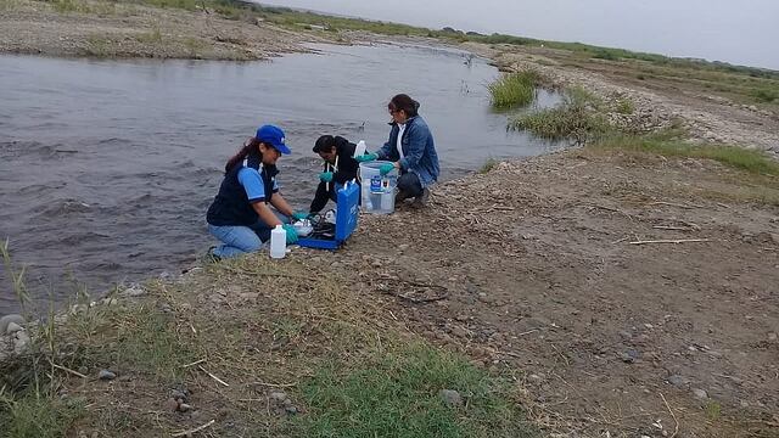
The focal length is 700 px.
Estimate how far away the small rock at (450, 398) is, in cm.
412.5
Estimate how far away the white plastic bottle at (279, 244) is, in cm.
616.4
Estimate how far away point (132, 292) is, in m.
5.238
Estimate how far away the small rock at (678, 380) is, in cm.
483.6
